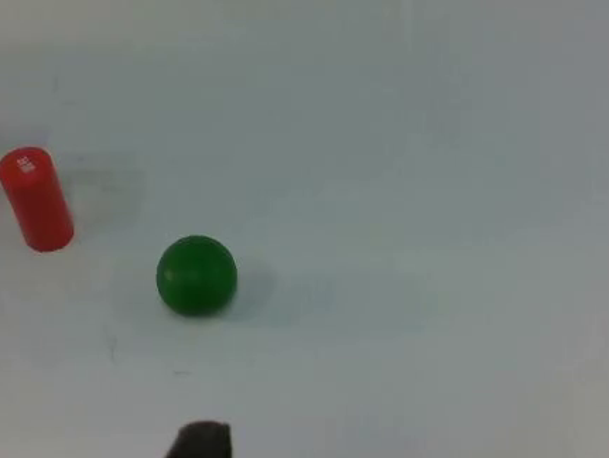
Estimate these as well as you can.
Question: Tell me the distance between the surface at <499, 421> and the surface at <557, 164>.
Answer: About 18.7 centimeters, straight-line.

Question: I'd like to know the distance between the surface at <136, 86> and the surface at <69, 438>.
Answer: Looks like 26.5 centimeters.

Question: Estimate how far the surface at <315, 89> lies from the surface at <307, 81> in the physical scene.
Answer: Looks like 1.1 centimeters.

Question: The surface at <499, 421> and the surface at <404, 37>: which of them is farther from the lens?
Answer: Looks like the surface at <404, 37>.

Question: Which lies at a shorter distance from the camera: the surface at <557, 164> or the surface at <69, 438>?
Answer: The surface at <69, 438> is nearer the lens.

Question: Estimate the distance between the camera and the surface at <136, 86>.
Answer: Depth: 58.9 centimeters.

